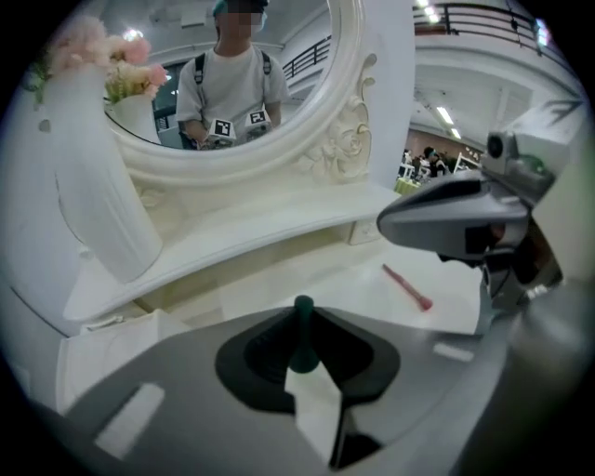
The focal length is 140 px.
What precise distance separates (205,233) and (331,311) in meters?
0.19

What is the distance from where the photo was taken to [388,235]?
9.8cm

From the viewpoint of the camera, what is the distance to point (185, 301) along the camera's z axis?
18.2 cm

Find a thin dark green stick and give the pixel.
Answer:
(304, 342)

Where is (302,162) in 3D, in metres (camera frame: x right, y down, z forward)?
(0.005, -0.147, 0.255)

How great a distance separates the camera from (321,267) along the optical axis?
25.2 centimetres

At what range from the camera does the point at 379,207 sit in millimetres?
246

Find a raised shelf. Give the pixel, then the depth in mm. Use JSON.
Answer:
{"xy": [242, 237], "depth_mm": 172}

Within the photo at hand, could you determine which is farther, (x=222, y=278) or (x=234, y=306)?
(x=222, y=278)

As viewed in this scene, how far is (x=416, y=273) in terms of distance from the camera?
9.20 inches

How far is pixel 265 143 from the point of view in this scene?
19.5cm

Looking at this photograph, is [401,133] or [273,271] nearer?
[273,271]

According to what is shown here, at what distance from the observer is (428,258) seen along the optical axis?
0.27m

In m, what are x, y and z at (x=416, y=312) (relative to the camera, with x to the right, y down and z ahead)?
(0.190, 0.125, 0.174)

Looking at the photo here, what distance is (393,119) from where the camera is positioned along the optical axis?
32.3cm

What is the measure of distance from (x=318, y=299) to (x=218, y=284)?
0.17 metres

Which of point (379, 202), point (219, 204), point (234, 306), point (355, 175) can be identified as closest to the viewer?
point (234, 306)

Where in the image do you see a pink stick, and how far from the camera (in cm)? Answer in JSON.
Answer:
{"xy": [407, 286], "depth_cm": 21.3}

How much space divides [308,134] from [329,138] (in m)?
0.06

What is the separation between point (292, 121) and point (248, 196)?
0.16 meters
